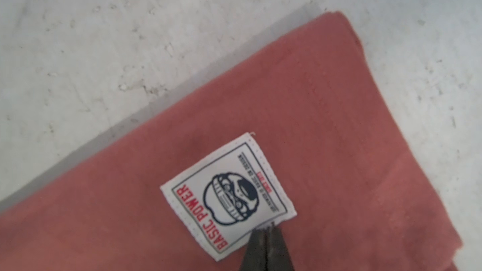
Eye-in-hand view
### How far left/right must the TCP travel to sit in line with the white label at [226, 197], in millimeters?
16 millimeters to the left

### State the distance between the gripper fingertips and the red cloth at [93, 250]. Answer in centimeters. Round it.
7 centimeters

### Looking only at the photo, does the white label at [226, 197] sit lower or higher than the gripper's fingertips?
higher

